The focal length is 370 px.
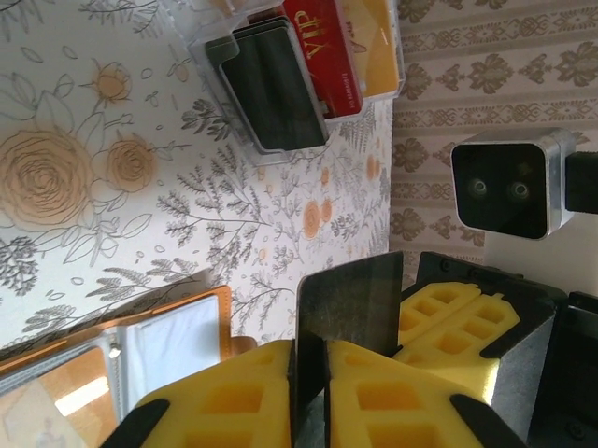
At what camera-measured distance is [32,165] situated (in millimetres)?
143

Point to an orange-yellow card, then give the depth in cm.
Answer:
[378, 42], 23.8 cm

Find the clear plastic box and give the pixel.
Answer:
[220, 56]

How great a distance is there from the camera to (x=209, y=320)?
0.224 m

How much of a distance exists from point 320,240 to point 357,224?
13.0cm

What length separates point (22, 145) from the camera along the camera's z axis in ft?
0.457

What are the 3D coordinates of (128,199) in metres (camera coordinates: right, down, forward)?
(-0.088, -0.013, 0.183)

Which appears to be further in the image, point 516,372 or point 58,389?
point 58,389

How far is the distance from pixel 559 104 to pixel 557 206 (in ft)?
1.970

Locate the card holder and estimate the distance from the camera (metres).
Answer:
[177, 327], 0.201 metres

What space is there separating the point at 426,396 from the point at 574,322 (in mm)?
109

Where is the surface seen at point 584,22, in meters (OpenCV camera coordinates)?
(0.447, -0.320, 0.573)

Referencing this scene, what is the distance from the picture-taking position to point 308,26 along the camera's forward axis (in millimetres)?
215

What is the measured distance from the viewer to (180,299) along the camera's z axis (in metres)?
0.208

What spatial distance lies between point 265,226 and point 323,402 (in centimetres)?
21.9

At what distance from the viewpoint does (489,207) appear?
161 millimetres

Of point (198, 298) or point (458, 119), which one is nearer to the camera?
point (198, 298)

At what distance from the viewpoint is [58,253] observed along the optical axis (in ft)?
0.507

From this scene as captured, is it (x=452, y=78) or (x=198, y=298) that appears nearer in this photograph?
(x=198, y=298)

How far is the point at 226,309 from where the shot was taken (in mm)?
237

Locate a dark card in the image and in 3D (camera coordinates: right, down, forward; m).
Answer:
(271, 93), at (-0.020, -0.084, 0.234)

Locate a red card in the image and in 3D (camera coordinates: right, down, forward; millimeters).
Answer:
[324,51], at (14, -108, 225)
